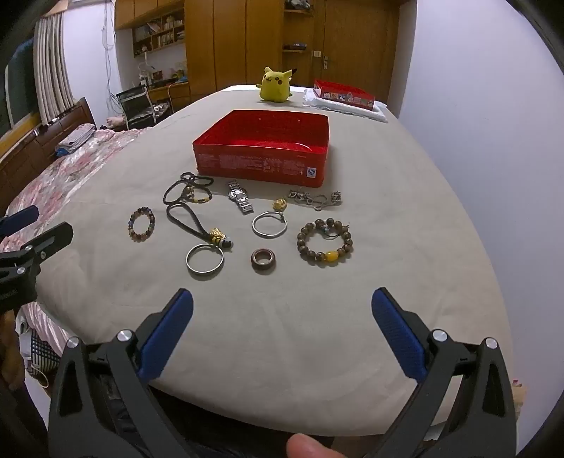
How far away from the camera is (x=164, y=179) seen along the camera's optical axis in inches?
15.16

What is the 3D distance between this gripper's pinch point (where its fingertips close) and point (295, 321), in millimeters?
101

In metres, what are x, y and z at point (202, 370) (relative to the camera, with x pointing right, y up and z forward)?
(-0.079, -0.137, 0.169)

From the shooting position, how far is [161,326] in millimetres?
72

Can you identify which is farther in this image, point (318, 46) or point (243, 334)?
point (318, 46)

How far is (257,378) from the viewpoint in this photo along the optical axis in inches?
6.64

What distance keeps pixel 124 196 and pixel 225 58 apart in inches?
89.28

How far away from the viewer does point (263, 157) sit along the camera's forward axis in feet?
1.146

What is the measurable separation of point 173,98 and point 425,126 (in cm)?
278.5

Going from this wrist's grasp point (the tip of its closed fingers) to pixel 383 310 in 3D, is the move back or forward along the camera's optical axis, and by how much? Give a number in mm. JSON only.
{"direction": "back", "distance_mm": 38}

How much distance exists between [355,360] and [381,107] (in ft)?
4.013

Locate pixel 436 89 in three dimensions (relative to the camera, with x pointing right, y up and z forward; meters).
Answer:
(1.183, 1.092, 1.075)

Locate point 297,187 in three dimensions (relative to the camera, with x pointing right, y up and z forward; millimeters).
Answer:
(25, 77, 374)

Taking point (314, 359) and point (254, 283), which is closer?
point (314, 359)

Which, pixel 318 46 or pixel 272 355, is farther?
pixel 318 46

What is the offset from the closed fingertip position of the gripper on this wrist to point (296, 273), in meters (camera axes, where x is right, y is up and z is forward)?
(0.014, -0.014, 0.123)

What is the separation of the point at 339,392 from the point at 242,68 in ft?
8.344

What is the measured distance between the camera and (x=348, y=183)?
1.279 ft

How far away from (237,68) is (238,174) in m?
2.203

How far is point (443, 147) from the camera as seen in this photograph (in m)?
1.116

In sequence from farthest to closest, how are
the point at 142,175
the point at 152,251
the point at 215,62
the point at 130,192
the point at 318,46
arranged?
the point at 318,46 → the point at 215,62 → the point at 142,175 → the point at 130,192 → the point at 152,251

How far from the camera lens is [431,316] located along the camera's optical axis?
0.688 feet

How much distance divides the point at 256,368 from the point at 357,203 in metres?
0.291

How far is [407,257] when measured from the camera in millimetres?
273

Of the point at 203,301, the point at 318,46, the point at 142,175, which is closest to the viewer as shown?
the point at 203,301

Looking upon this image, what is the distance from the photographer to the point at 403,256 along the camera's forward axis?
0.896 feet

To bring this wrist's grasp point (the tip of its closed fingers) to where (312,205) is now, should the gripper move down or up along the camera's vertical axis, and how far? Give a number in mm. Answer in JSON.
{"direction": "up", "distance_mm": 78}
